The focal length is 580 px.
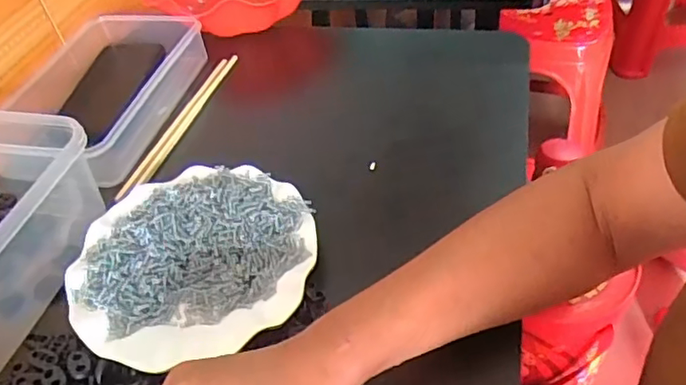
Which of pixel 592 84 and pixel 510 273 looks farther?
pixel 592 84

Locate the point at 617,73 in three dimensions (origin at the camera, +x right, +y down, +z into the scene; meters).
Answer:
(0.830, -0.359, 1.732)

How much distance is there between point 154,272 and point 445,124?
0.952ft

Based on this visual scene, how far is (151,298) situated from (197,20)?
358mm

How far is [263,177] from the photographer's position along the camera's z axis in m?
0.488

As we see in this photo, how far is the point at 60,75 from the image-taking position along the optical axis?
67.0cm

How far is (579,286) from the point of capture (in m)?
0.373

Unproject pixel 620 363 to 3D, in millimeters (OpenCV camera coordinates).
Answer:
(508, 313, 1059)

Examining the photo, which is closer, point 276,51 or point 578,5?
point 276,51

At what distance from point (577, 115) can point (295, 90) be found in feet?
2.764

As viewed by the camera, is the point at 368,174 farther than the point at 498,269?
Yes

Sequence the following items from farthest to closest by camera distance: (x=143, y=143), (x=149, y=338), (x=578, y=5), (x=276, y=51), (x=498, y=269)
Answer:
1. (x=578, y=5)
2. (x=276, y=51)
3. (x=143, y=143)
4. (x=149, y=338)
5. (x=498, y=269)

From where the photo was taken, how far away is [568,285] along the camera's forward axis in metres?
0.368

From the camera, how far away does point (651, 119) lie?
72.21 inches

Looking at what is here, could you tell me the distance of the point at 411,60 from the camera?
0.683 metres

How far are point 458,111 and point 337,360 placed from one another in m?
0.314

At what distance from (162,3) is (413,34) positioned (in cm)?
29.7

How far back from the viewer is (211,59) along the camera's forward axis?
66.7 centimetres

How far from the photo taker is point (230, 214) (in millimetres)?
458

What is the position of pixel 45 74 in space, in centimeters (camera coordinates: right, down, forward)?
(-33.4, -13.2, 64.3)

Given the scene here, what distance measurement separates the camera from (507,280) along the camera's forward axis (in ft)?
1.156

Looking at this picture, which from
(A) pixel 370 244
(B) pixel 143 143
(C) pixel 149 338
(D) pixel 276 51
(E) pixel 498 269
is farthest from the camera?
(D) pixel 276 51

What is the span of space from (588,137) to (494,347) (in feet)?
3.888
